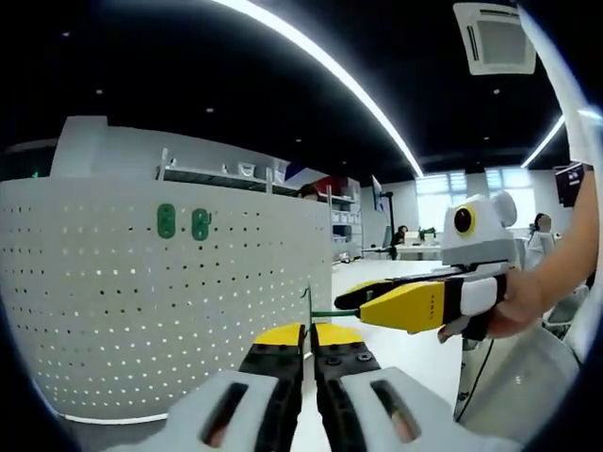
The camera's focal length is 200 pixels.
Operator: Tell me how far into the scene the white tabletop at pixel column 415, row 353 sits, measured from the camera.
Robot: 14.0 in
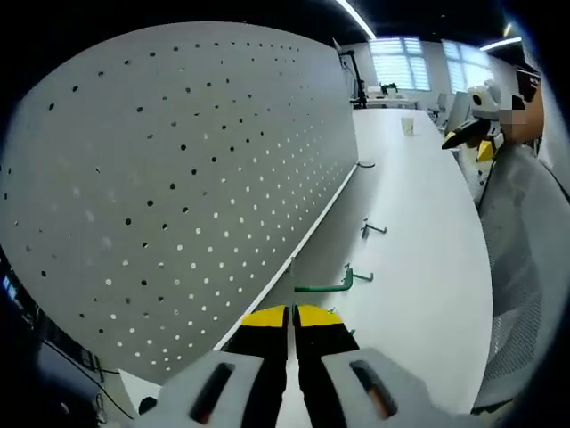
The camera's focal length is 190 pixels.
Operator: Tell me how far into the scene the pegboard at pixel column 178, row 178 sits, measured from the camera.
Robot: 5.8 in
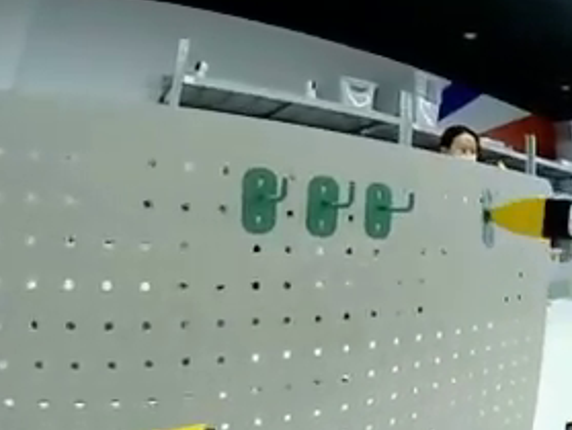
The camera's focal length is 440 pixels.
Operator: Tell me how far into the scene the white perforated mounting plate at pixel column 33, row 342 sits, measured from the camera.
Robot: 9.3 in
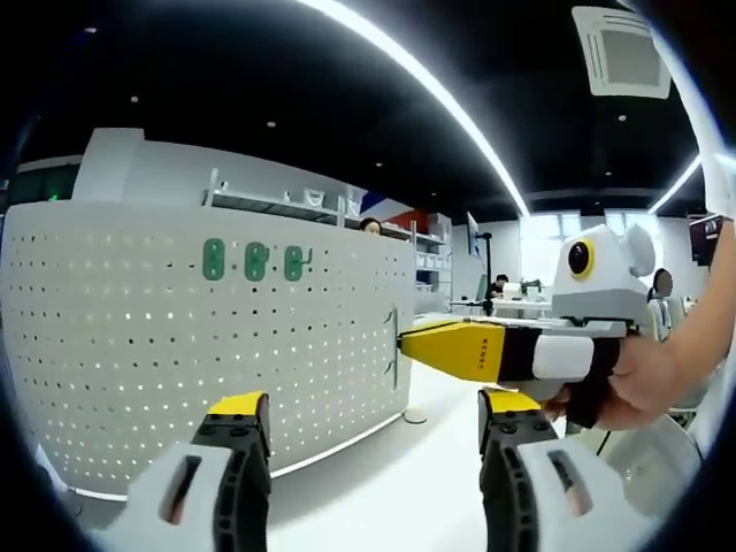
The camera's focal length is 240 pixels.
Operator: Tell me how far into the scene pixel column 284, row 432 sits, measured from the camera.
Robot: 10.9 in
